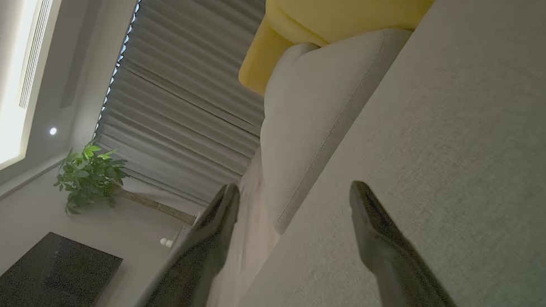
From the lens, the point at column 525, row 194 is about 14 cm away.
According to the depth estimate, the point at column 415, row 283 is 6 cm from the camera.
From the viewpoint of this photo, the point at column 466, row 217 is 16 cm away.
